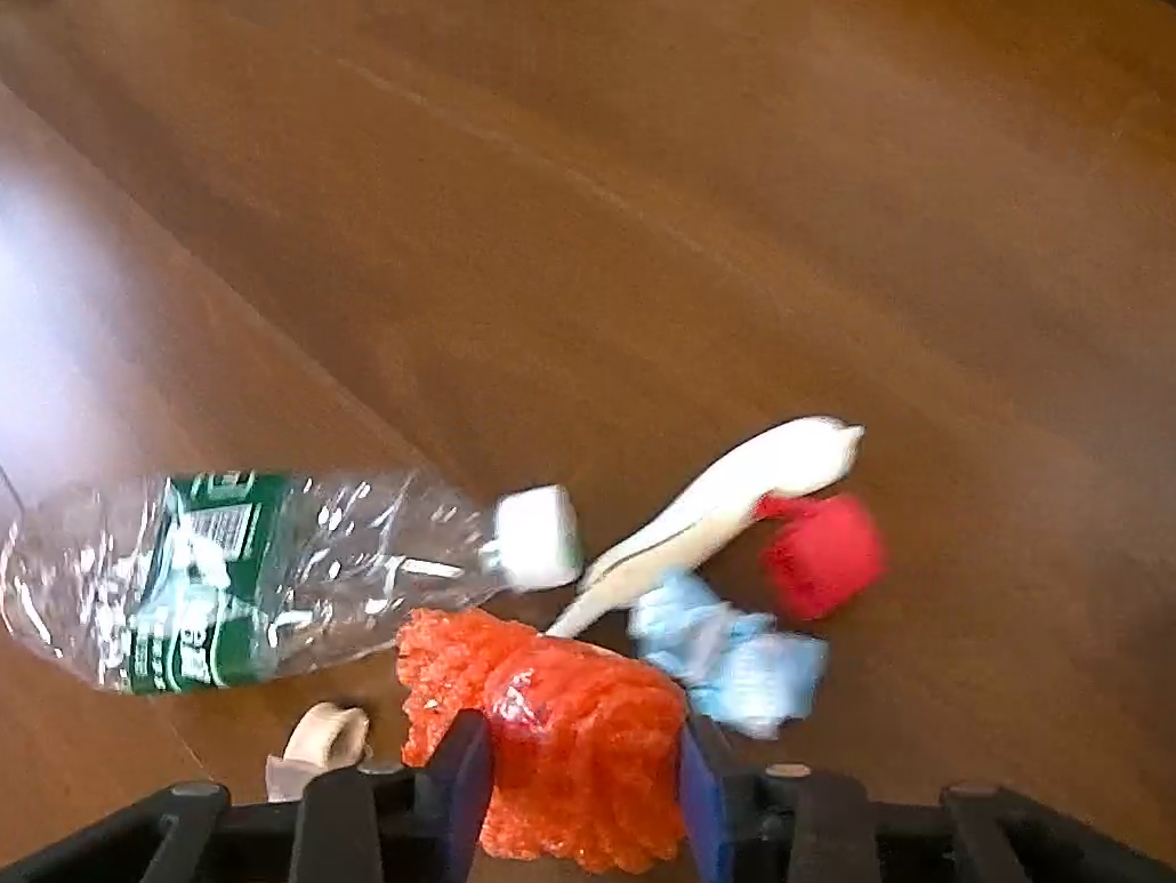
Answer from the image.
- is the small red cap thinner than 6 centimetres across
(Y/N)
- Y.
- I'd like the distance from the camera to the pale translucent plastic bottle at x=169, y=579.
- 28.9 centimetres.
